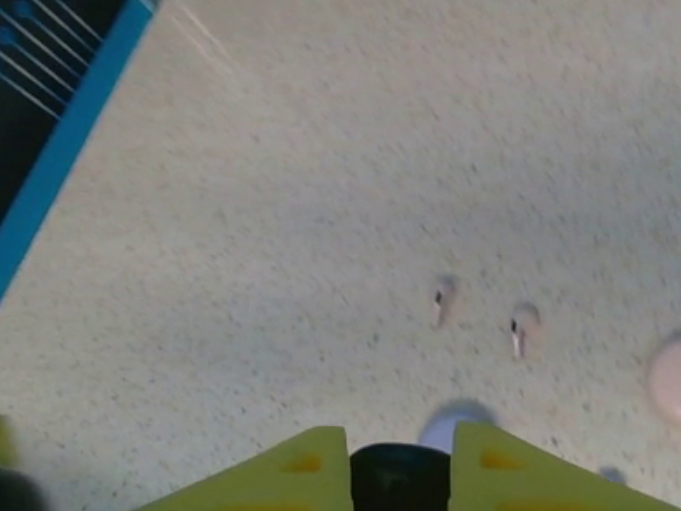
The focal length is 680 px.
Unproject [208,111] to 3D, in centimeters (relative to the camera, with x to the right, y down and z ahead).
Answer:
(-12.5, -13.8, 65.4)

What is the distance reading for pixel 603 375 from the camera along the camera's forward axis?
0.388 metres

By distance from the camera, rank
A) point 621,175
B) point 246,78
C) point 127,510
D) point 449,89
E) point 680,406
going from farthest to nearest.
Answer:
point 246,78, point 449,89, point 127,510, point 621,175, point 680,406

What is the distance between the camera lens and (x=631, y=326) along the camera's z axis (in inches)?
15.43

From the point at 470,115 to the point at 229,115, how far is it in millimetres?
240

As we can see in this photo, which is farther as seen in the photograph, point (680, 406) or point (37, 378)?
point (37, 378)

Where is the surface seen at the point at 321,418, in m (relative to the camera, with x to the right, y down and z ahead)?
(-0.012, 0.107, 0.459)

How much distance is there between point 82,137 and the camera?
0.743 m

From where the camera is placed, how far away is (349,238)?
0.513m

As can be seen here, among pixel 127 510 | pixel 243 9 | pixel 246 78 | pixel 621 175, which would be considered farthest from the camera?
pixel 243 9

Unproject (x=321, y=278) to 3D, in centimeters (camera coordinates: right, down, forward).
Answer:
(-1.3, 1.6, 50.8)

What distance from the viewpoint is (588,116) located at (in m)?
0.466

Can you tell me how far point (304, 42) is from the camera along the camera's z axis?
639 mm

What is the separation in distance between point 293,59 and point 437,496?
0.585 m

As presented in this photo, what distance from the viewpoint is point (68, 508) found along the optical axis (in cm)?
52.0

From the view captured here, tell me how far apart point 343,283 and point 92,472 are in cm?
23.4

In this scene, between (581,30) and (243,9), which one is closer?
(581,30)

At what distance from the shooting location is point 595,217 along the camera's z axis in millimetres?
432

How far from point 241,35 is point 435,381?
42.7 centimetres

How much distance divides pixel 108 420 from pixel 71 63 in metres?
0.443

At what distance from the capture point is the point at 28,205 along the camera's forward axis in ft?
2.406

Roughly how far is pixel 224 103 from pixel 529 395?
1.323ft

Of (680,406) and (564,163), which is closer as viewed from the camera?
(680,406)
